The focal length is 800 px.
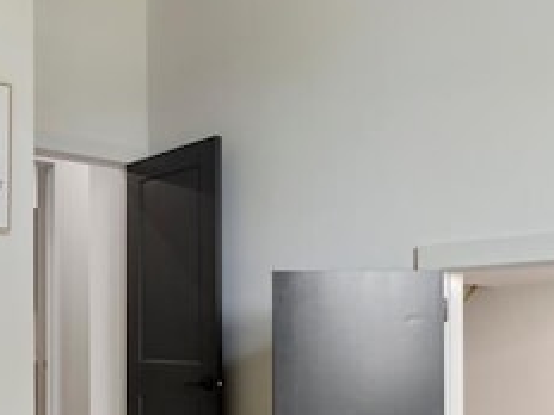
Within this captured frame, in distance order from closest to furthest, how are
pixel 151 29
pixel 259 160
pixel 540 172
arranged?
1. pixel 540 172
2. pixel 259 160
3. pixel 151 29

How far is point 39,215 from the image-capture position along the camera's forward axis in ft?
21.9

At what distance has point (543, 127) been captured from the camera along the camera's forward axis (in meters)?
2.81

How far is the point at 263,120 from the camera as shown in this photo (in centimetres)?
393

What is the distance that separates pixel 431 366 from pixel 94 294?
8.64 feet

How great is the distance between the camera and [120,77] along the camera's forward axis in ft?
15.0

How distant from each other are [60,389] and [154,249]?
2411mm

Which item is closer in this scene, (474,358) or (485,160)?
(485,160)

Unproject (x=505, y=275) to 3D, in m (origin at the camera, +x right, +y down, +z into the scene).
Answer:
(0.90, 0.28, 3.19)

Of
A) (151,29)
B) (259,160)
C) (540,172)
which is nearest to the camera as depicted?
(540,172)

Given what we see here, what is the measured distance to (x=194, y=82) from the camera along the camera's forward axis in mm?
4352

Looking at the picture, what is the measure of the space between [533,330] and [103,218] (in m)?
2.59

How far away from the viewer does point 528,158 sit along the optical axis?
2.85 metres

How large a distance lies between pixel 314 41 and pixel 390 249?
106 centimetres

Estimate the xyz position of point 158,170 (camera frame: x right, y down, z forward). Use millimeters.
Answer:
(-643, -194, 4333)

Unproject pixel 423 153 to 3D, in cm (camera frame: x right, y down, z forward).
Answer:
(58, -21, 320)

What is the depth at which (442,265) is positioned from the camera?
120 inches

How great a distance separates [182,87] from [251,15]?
0.63 metres

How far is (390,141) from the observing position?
333cm

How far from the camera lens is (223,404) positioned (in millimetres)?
4009

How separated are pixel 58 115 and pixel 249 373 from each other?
5.51ft

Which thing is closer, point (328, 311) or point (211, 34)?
point (328, 311)
